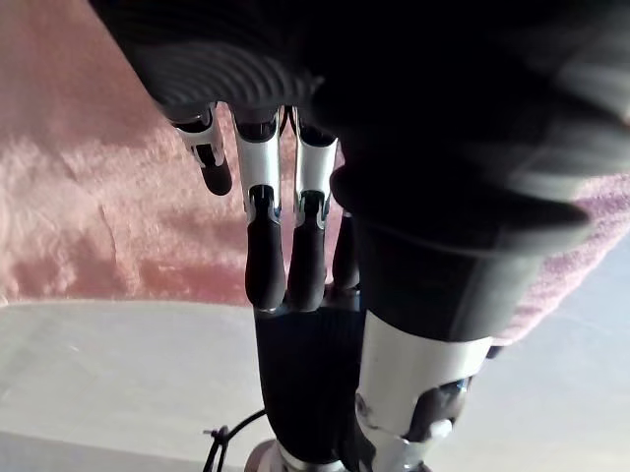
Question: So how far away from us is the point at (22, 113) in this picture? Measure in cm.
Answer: roughly 19.7cm

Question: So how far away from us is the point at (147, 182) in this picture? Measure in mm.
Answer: roughly 232mm

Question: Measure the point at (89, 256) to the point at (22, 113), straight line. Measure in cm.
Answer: roughly 14.0cm

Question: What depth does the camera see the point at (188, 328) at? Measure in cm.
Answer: roughly 38.0cm

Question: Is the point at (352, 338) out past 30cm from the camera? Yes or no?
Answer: no

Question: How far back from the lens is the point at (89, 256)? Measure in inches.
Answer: roughly 11.5in

